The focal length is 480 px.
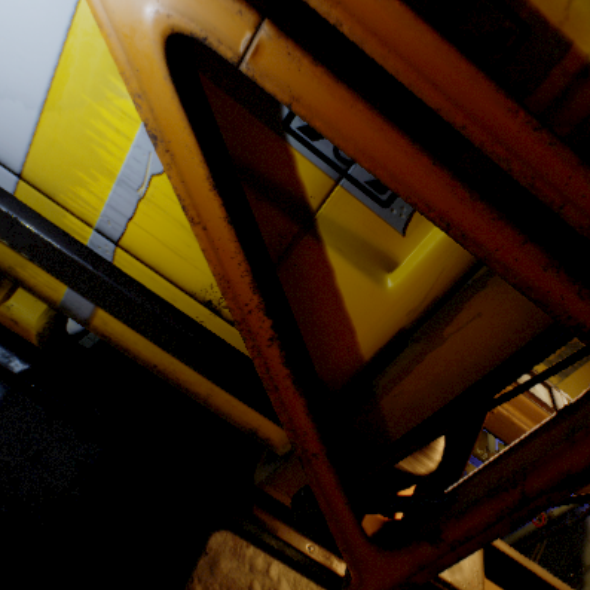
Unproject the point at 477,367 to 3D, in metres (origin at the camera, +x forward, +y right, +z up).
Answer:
(1.18, 0.48, -0.19)

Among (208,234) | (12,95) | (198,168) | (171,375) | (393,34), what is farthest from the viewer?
(171,375)

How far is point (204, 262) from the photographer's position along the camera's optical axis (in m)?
1.27

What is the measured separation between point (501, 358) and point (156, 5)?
105cm

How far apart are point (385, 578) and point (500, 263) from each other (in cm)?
108

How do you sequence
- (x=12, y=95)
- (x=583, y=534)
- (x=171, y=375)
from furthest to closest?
(x=583, y=534) → (x=171, y=375) → (x=12, y=95)

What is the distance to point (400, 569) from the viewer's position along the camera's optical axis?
1390mm

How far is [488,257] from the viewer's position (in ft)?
2.89

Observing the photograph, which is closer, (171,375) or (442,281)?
(442,281)

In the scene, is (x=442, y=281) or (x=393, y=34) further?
(x=442, y=281)

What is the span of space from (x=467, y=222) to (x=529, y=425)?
13.0 feet

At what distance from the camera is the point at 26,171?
4.27ft

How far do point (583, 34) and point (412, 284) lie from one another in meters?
0.61

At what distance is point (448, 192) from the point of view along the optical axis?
85 centimetres

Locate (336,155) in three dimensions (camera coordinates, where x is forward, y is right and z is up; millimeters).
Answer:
(1039, 98, 307)

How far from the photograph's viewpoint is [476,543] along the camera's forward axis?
4.37 feet

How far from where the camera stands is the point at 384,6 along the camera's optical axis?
2.45 feet

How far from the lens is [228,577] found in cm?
185

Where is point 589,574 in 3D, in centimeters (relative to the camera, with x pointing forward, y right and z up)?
(946, 635, -602)

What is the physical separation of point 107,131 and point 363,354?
2.70ft

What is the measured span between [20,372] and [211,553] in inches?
39.0

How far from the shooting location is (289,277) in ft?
4.00

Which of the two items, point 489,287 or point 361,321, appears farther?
point 361,321
